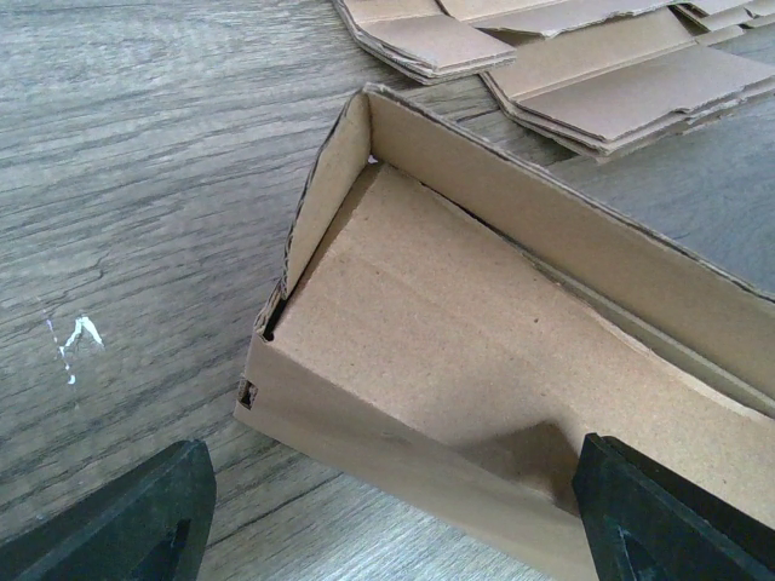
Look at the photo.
How far apart are the jaw tips and the box at (466, 317)? [centimetres] Digits only.
3.4
